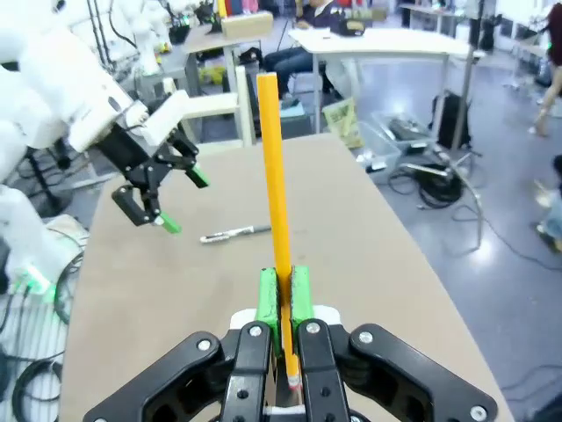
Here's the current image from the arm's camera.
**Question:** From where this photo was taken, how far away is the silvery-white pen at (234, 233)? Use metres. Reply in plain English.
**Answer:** Seen from the camera, the silvery-white pen at (234, 233) lies at a depth of 0.531 m.

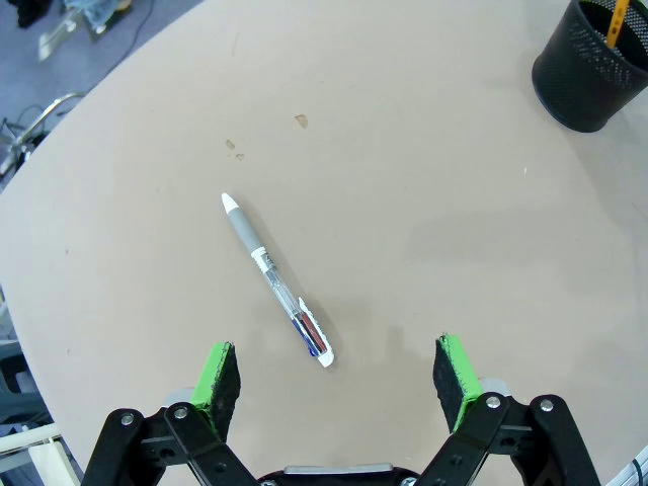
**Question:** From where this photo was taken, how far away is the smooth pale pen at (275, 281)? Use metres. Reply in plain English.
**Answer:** Seen from the camera, the smooth pale pen at (275, 281) lies at a depth of 0.244 m.

